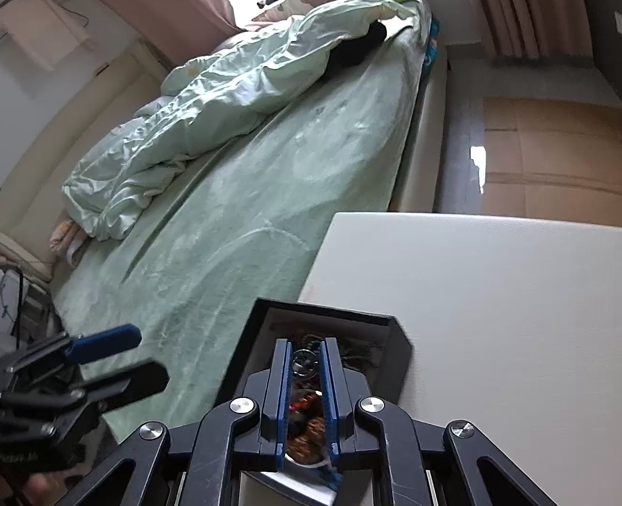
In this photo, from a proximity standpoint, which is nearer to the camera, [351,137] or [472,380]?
[472,380]

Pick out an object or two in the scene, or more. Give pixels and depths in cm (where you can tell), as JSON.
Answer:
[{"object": "box", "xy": [397, 341], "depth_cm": 15.4}, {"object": "small metal ring", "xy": [304, 364]}]

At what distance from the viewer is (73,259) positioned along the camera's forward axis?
3.202 ft

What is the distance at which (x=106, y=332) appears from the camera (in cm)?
16.6

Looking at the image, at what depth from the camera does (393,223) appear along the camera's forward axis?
0.26 metres

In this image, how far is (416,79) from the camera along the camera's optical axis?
59.5 cm

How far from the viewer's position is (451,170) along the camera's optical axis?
836mm

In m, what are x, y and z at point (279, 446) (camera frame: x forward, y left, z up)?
(0.064, 0.008, -0.049)

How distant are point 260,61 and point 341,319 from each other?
1.05 meters

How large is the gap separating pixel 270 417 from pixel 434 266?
0.18 metres

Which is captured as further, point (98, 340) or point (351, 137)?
point (351, 137)

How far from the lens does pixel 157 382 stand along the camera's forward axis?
12.3 cm

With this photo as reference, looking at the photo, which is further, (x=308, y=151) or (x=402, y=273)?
(x=308, y=151)

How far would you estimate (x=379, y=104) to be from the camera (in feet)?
1.43

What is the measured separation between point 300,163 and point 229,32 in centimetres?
162.9

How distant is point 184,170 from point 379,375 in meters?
0.73

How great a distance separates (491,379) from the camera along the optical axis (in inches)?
5.91

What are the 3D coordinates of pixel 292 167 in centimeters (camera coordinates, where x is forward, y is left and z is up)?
(41.2, 2.6, 12.3)
